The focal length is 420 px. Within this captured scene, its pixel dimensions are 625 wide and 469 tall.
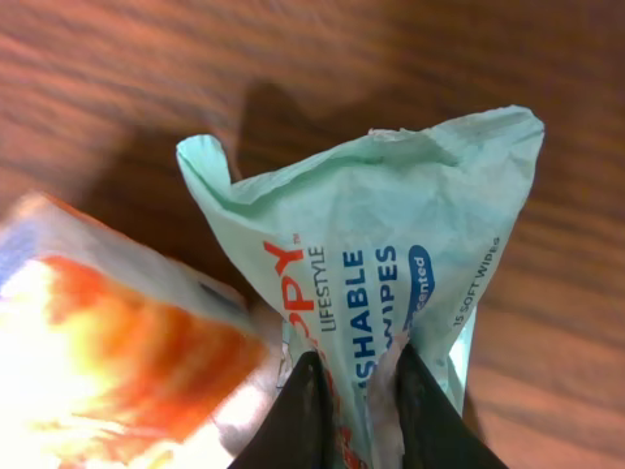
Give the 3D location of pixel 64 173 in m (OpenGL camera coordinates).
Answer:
(-0.059, 0.014, -0.106)

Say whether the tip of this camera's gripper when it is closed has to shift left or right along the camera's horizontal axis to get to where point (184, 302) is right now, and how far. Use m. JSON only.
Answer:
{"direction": "left", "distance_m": 0.032}

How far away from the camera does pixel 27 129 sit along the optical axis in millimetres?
104

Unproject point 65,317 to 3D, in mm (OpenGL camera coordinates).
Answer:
(-38, -13, -68)

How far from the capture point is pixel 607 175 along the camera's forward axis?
107 millimetres

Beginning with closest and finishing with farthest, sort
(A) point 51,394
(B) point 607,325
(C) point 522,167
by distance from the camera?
(A) point 51,394, (C) point 522,167, (B) point 607,325

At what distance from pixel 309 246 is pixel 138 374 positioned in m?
0.038

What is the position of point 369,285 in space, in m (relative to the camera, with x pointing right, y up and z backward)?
(0.011, -0.010, -0.078)

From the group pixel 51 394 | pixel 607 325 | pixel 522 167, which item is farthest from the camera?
pixel 607 325

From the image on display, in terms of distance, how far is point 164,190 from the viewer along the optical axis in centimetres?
10.7

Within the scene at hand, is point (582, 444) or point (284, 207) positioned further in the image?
point (582, 444)

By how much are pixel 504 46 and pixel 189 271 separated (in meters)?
0.095

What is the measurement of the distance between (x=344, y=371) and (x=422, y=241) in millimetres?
29

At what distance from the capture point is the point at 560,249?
0.110 m

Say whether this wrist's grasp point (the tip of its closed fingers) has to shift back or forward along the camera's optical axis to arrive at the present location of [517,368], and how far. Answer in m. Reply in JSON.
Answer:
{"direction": "forward", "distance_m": 0.021}

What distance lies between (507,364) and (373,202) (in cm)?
6.9

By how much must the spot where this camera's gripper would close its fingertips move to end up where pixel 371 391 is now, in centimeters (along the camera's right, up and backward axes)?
(0.2, 0.6, 2.0)

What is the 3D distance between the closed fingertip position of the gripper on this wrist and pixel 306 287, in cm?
2.9

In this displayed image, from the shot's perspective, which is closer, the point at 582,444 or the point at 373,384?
the point at 373,384

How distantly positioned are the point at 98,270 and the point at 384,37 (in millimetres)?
81

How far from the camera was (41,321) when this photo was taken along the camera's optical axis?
0.220 feet

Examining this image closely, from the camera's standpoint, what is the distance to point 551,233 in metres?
0.109

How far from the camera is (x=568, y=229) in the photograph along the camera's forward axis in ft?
0.359

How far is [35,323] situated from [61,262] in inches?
0.39

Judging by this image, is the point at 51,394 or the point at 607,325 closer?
the point at 51,394

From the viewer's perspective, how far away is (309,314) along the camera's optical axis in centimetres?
8.1

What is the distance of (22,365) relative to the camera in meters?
0.068
